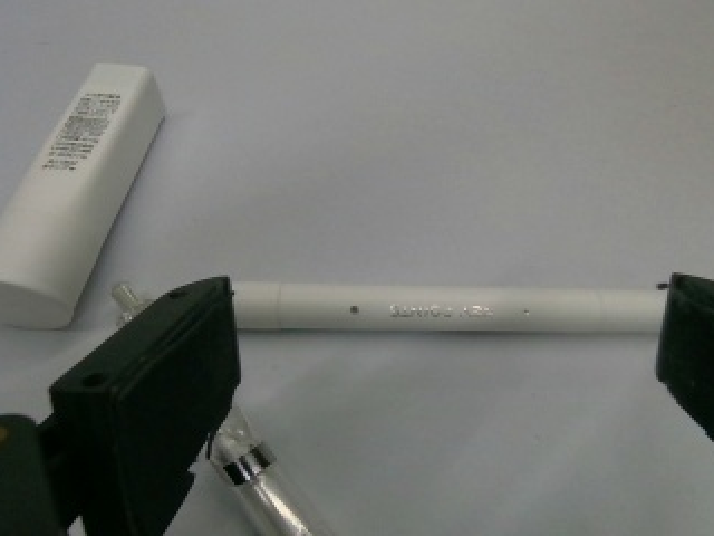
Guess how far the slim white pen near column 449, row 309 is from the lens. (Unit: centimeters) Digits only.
13.7

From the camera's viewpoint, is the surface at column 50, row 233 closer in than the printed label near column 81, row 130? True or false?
true

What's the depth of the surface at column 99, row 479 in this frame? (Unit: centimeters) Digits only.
6.1

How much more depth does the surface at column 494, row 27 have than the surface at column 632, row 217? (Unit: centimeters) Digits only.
6.1

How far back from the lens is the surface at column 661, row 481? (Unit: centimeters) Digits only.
11.8

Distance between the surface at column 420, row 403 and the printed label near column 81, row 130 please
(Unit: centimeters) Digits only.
12.6

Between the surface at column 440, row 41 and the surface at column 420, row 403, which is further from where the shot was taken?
surface at column 440, row 41

